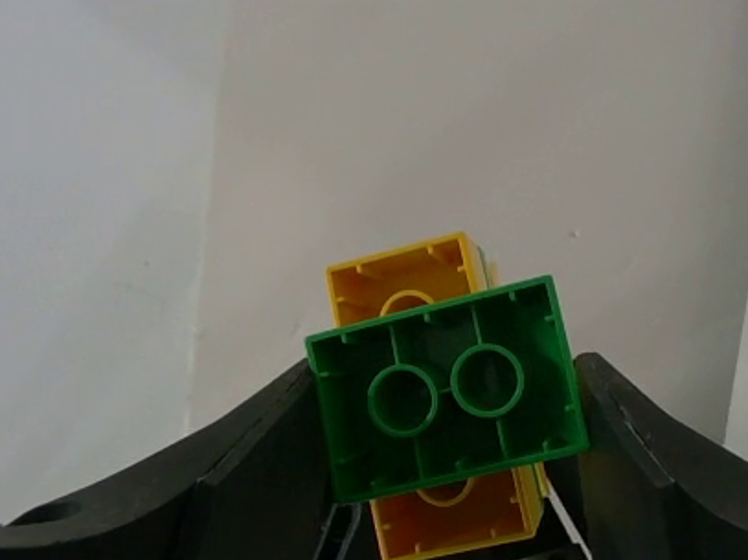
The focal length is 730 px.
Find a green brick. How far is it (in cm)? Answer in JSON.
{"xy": [447, 392], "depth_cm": 13.1}
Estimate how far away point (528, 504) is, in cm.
15.3
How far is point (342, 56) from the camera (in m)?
0.725
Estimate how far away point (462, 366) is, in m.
0.127
